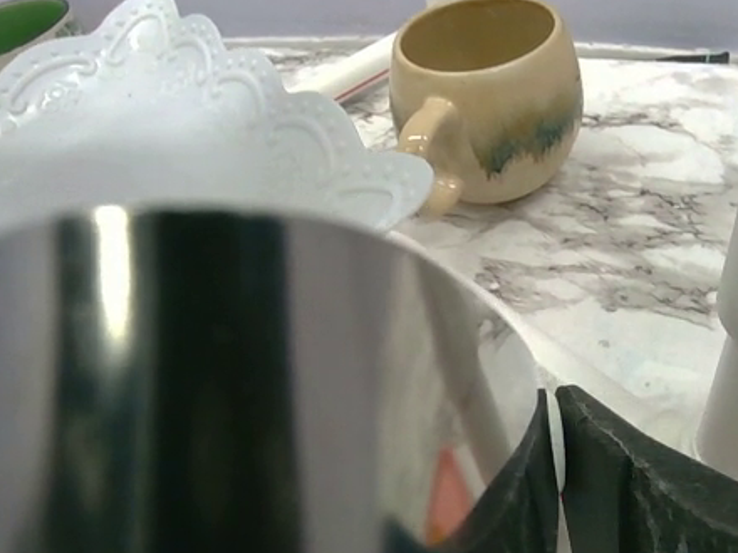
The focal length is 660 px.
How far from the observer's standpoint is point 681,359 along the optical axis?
26.8cm

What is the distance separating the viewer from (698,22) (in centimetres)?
44.1

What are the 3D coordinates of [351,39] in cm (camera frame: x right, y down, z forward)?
(-1.4, -20.5, 58.5)

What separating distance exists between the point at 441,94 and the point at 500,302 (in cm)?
10.2

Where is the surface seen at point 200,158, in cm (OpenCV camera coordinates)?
(-4.7, -3.3, 19.4)

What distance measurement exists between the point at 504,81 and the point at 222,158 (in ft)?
0.533

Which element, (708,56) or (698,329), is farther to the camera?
(708,56)

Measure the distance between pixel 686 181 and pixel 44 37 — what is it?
1.223ft

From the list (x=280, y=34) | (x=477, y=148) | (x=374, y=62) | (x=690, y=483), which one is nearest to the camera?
(x=690, y=483)

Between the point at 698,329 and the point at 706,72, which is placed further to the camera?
the point at 706,72

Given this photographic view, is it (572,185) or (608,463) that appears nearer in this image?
(608,463)

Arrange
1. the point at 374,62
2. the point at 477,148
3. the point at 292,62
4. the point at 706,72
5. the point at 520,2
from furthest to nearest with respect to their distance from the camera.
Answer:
1. the point at 292,62
2. the point at 374,62
3. the point at 706,72
4. the point at 520,2
5. the point at 477,148

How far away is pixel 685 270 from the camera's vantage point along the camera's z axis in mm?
303

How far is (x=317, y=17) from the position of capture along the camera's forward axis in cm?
59.4

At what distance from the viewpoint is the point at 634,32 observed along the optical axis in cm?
46.8

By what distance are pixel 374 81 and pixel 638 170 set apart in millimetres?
208

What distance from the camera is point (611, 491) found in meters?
0.094

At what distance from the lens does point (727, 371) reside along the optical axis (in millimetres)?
156

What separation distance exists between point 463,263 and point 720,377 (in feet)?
0.622

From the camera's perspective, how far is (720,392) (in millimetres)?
163

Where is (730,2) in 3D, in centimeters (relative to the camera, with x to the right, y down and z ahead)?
(23.9, -18.2, 42.2)

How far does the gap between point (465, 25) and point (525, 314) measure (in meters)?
0.168

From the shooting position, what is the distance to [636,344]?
0.918 feet
